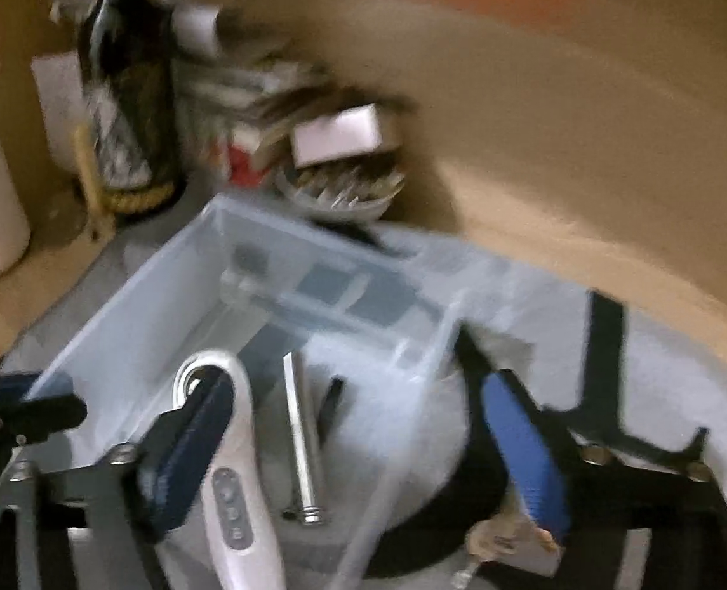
Seen from the camera, the massager at x=240, y=522 lies at a depth of 156 millimetres.
The rod at x=303, y=437 appears at a camera distance of 200 millimetres.
Along the camera's viewing axis, the surface at x=306, y=301 is 259 millimetres out.
Measured from the camera, the surface at x=571, y=250 is 341 millimetres away.
In this image, the depth of the surface at x=426, y=486 is roughly 201 millimetres.
The depth at the surface at x=663, y=122 is 228 millimetres.
The z-distance from the camera to the surface at x=381, y=471 is 205 millimetres.
